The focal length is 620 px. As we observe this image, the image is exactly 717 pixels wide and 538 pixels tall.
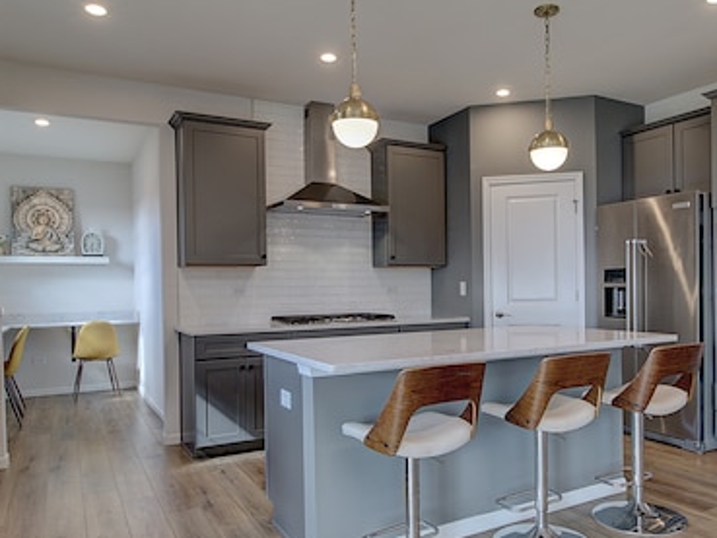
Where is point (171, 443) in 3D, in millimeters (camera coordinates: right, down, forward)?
(-1467, 1406, 5035)

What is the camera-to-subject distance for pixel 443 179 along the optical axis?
5.87m

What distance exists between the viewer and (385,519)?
9.14 feet

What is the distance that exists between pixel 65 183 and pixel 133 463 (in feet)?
14.9

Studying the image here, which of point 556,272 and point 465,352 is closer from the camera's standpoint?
point 465,352

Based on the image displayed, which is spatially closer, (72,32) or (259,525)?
(259,525)

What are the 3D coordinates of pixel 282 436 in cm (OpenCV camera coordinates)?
(-36, 81, 299)

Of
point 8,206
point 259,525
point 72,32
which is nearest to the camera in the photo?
point 259,525

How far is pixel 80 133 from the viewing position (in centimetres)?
653

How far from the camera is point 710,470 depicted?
3719 millimetres

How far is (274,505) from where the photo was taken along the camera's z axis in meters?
3.16

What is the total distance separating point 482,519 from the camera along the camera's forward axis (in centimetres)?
301

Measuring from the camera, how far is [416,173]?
5.76 m

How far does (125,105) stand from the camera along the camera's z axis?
5035 millimetres

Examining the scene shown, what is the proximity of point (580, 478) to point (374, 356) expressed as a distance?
5.44ft

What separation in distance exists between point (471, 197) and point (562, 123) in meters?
1.00

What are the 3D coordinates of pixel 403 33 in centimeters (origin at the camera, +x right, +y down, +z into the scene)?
(30, -150, 407)

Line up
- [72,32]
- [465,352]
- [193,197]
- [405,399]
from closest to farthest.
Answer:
1. [405,399]
2. [465,352]
3. [72,32]
4. [193,197]

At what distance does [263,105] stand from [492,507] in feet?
12.8

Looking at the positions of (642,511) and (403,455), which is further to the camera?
(642,511)

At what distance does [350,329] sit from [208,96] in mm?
2238

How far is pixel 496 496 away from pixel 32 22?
385cm

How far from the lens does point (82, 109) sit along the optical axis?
193 inches
